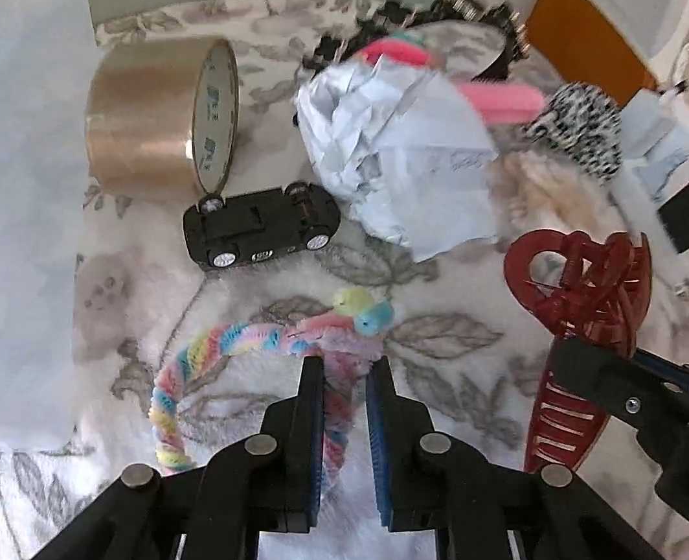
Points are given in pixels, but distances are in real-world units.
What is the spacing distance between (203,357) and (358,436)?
0.260 feet

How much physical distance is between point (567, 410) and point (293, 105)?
241mm

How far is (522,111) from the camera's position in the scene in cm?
22.2

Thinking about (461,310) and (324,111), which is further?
(461,310)

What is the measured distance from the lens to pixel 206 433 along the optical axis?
15.6 centimetres

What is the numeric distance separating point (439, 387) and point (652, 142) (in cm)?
27.1

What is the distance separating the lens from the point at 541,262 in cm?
21.8

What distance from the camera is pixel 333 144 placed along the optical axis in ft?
0.57

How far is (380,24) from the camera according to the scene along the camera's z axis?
0.525ft

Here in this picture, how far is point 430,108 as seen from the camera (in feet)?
0.51

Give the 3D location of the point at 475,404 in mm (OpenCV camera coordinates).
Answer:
(62, 59, 176)

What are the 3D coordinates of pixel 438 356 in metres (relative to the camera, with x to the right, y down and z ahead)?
(0.045, 0.036, 0.185)

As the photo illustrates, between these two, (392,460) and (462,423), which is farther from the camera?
(462,423)

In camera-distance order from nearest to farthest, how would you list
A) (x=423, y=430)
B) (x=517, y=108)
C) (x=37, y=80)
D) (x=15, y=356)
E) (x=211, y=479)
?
(x=211, y=479) → (x=423, y=430) → (x=15, y=356) → (x=517, y=108) → (x=37, y=80)

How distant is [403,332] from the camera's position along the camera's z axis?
0.617 feet

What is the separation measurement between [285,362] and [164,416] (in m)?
0.07

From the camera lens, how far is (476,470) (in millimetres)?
70

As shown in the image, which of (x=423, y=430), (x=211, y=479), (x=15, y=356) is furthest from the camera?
(x=15, y=356)

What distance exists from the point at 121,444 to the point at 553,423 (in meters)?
0.18

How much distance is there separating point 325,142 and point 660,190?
25.6 centimetres

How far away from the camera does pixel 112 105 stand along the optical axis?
15.4 cm

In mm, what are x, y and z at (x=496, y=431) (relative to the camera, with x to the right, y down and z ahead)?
(72, 73, 170)

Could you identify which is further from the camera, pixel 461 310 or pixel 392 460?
pixel 461 310
